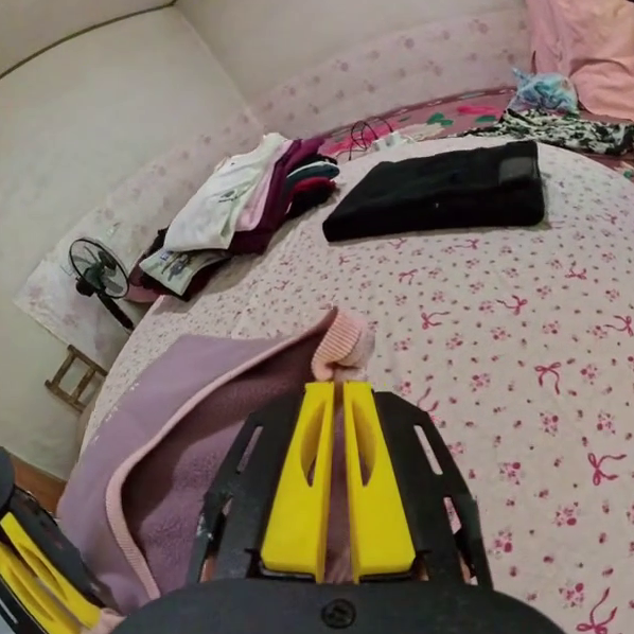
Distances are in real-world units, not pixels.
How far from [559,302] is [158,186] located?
8.422 ft

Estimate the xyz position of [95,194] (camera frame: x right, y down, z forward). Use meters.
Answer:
(-1.530, -0.937, 1.718)

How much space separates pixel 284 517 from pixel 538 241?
0.416m

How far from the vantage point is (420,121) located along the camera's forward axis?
1464mm

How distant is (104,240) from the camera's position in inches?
70.59

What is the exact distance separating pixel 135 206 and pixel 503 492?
2523 millimetres

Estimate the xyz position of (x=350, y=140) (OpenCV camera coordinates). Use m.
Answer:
(0.194, -1.144, 1.774)

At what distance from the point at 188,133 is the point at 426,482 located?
293.9cm

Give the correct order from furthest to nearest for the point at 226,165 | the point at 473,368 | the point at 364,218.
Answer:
the point at 226,165
the point at 364,218
the point at 473,368

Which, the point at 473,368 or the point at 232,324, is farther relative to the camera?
the point at 232,324

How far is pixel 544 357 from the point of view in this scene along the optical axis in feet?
0.704

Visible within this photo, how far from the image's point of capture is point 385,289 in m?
0.385

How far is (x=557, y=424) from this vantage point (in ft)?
0.562

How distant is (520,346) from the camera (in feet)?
0.772

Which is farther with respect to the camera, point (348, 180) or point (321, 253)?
point (348, 180)

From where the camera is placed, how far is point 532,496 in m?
0.146

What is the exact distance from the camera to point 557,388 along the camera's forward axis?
0.624 ft

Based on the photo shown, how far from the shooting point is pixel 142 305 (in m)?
1.969

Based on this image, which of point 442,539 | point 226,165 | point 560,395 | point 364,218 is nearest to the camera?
point 442,539

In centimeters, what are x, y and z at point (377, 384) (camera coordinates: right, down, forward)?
(6.1, 6.6, 28.7)

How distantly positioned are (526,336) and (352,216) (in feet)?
1.151

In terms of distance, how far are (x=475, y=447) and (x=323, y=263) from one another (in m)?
0.394

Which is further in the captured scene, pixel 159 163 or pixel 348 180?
pixel 159 163
